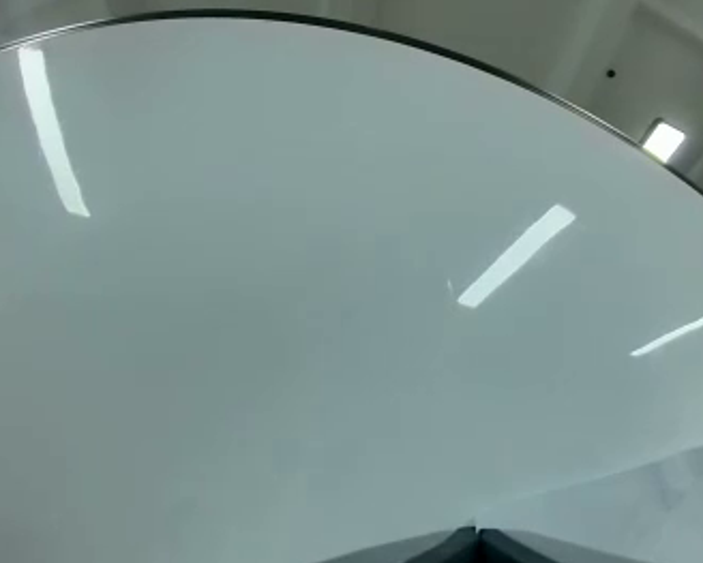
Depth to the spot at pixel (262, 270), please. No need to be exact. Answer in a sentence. I'd estimate 14 cm.
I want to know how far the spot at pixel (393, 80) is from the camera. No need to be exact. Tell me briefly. Roughly 28 cm from the viewpoint.
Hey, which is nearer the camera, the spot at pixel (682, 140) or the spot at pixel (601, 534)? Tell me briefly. Closer: the spot at pixel (601, 534)
